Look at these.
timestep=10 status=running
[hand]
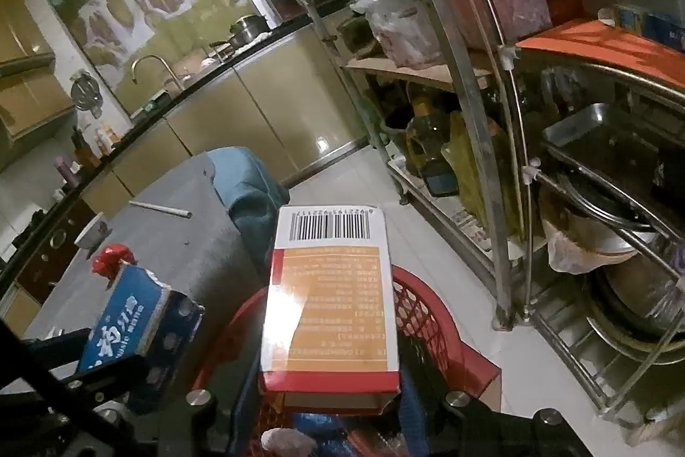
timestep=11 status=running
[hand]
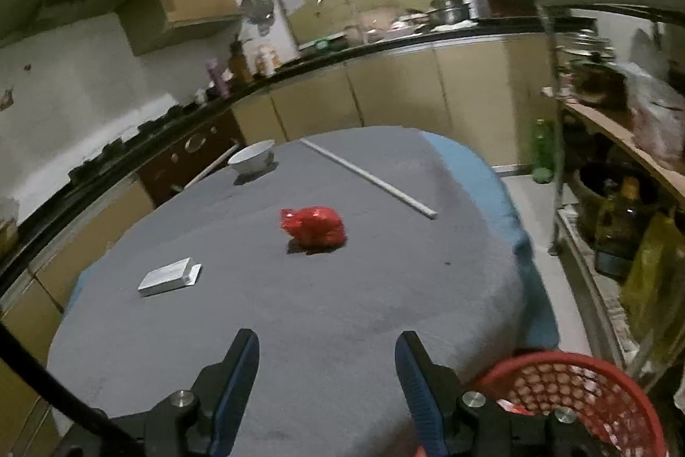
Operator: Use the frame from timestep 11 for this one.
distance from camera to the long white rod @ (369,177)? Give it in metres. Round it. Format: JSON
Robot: {"answer_m": 0.52}
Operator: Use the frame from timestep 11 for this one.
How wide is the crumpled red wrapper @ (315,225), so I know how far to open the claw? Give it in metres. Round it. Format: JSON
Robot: {"answer_m": 0.08}
